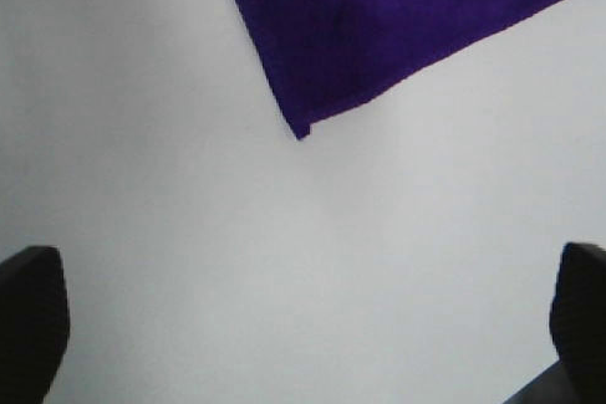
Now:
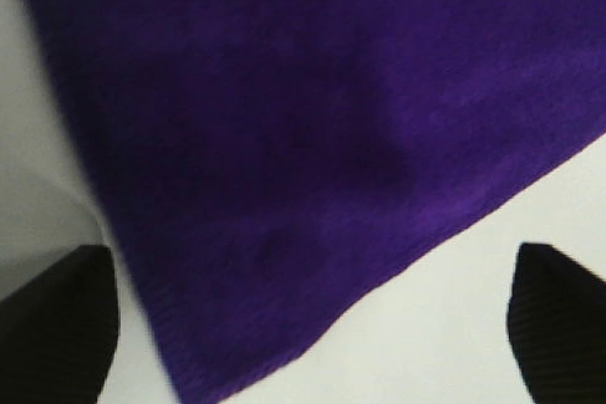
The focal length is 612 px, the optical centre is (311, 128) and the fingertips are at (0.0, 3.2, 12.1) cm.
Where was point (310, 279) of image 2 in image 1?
[374, 46]
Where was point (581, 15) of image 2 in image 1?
out of view
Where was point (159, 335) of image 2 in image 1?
[268, 69]
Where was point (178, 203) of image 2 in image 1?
out of view
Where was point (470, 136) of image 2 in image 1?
out of view
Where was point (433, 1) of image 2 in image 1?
out of view
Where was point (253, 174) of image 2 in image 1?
out of view
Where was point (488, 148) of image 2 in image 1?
out of view
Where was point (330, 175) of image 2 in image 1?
out of view
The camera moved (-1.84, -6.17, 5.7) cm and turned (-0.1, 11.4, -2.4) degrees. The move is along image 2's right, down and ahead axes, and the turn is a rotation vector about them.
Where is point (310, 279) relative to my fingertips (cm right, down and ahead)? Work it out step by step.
Match in image 1: (374, 46)
Lens distortion: small
With the camera's turn undone = (374, 46) rotated by (0.1, -11.4, 2.4) degrees = (255, 45)
Disparity in y = 45 - 279 = -234 px
Pixels from centre = 45 - 128 = -83 px
Depth = (focal length * move down - pixels from centre * move ahead) / disparity = (612 * (-6.17) - (-83) * 5.7) / (-234) = (-3776.04 - (-473.1)) / (-234) = -3302.94 / (-234) = 14.1 cm
Right of the camera = (x - centre x) * depth / focal length = (310 - 311) * 14.1 / 612 = 0.0 cm
Down from the camera = (y - centre y) * depth / focal length = (279 - 128) * 14.1 / 612 = 3.5 cm
Offset = (right, down, depth) - fingertips = (0.0, 3.5, 14.1) - (0.0, 3.2, 12.1) = (0.0, 0.3, 2.0) cm
Is that point where the fingertips would close? no
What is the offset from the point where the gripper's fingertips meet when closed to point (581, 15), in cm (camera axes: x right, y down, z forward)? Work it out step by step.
Match in image 1: out of view, so can't triangulate
Estimated depth ~ 18.1 cm
Right of the camera = (x - centre x) * depth / focal length = (581 - 311) * 18.1 / 612 = 8.0 cm
Down from the camera = (y - centre y) * depth / focal length = (15 - 128) * 18.1 / 612 = -3.3 cm
Offset = (right, down, depth) - fingertips = (8.0, -3.3, 18.1) - (0.0, 3.2, 12.1) = (8.0, -6.5, 6.0) cm
Is that point where the fingertips would close? no
